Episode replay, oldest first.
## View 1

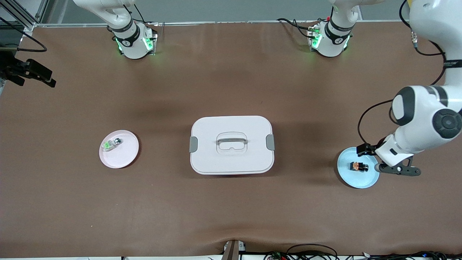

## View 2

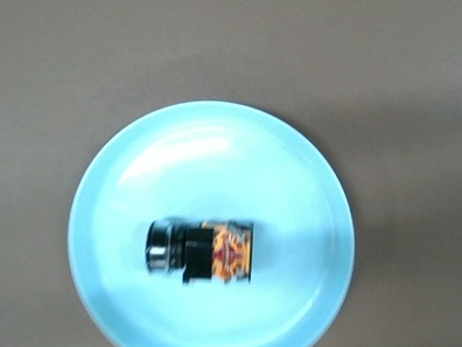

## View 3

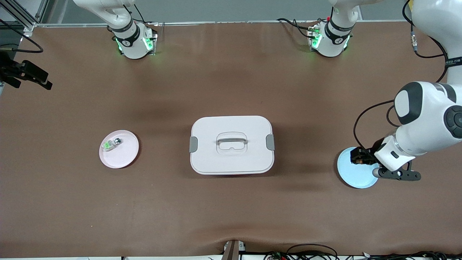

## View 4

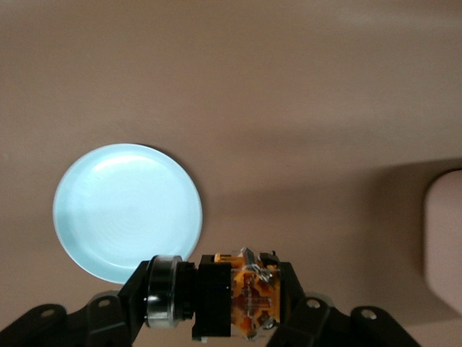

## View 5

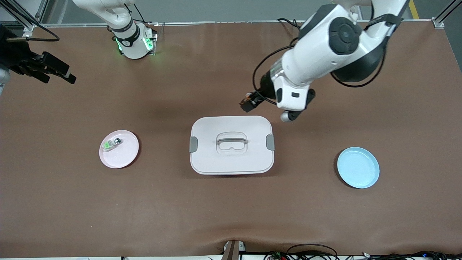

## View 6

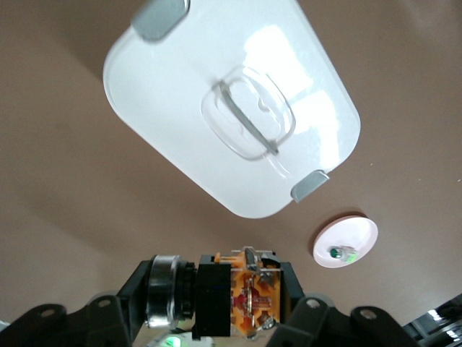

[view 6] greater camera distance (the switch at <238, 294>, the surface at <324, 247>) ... The surface at <324, 247>.
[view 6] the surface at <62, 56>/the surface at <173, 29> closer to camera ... The surface at <173, 29>.
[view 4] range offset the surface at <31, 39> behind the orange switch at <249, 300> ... 20.6 centimeters.
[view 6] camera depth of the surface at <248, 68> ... 33.0 centimeters.
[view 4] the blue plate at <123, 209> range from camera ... 36.9 centimeters.
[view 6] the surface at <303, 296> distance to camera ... 12.0 centimeters.
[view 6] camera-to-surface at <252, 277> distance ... 13.5 centimeters.
